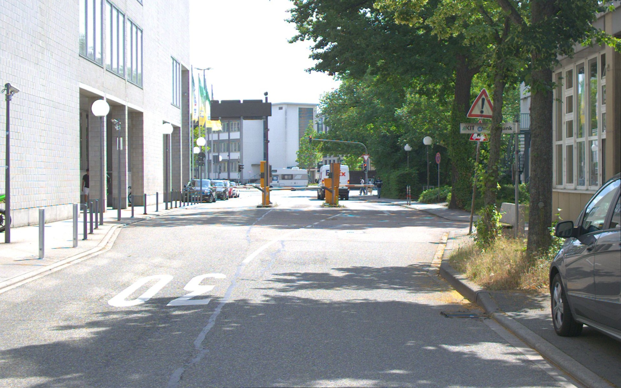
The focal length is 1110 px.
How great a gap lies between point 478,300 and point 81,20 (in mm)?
28346

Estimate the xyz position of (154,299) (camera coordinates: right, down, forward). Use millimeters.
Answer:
(-1924, 1358, 13883)

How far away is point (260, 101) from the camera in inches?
2268

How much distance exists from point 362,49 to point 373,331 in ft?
107

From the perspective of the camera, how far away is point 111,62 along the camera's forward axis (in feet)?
149

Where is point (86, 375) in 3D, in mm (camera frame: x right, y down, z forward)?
(-1700, 1413, 8496)

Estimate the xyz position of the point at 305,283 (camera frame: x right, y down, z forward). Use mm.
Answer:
(-37, 1328, 15807)

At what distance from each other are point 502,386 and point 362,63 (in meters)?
36.0

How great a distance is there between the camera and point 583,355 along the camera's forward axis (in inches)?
373

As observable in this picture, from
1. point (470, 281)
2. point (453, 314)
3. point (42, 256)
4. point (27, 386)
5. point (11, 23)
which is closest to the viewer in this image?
point (27, 386)

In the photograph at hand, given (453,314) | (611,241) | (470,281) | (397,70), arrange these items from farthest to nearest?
(397,70) > (470,281) > (453,314) > (611,241)

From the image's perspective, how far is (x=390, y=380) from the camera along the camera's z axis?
8.52 metres

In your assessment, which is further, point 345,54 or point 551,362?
point 345,54

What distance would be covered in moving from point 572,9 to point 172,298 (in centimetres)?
645

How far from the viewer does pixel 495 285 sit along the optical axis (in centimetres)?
1423

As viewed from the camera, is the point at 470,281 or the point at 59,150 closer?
the point at 470,281

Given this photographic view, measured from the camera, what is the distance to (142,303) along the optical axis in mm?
13467

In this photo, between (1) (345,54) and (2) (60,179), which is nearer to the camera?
(2) (60,179)

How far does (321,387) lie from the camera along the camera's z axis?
8.08 m

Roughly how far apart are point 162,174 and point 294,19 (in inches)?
492

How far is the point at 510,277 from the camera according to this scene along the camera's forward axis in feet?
46.6

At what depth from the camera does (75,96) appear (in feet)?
126

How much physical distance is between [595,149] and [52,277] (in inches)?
556
